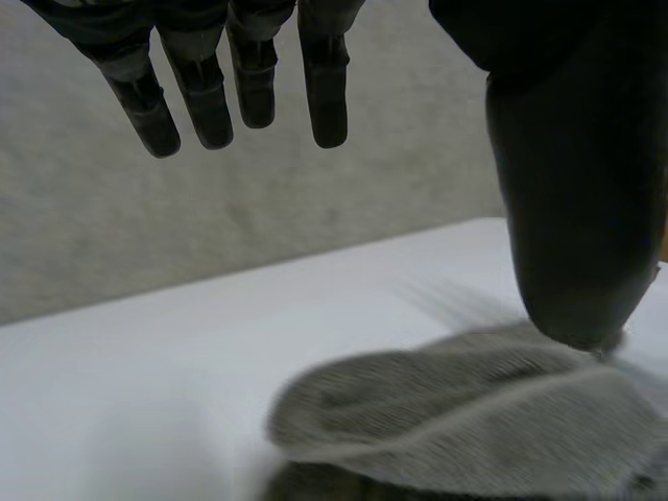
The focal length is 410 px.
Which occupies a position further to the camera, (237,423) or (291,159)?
(291,159)

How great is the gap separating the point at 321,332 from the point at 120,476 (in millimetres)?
263

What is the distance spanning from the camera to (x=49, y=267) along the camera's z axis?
0.592 m

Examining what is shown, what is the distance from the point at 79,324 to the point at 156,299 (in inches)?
4.26

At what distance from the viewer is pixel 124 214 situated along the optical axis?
61.9cm

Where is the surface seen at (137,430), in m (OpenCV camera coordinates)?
(-0.186, 0.166, 0.381)

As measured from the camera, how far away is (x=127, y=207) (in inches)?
24.33

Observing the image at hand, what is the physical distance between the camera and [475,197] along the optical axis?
96.4 cm

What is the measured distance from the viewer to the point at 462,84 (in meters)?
0.849

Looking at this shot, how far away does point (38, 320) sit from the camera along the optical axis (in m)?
0.592

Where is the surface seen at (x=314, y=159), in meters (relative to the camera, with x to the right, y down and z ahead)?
(-0.037, -0.171, 0.741)

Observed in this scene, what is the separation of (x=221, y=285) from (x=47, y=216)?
26.5cm

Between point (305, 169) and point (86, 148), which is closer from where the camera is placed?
point (86, 148)

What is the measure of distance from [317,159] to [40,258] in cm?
46.0

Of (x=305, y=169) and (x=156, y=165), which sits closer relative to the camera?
(x=156, y=165)

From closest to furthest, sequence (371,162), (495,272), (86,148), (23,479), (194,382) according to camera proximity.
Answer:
(23,479)
(194,382)
(86,148)
(495,272)
(371,162)

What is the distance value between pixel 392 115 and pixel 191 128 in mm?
379

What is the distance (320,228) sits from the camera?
789 mm

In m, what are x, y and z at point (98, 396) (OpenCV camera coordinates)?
(-0.250, 0.150, 0.429)

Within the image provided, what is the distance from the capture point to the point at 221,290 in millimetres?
663

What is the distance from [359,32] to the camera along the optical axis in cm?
71.0

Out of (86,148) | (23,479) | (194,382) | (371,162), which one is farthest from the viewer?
(371,162)

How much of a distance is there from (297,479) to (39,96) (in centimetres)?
56.4
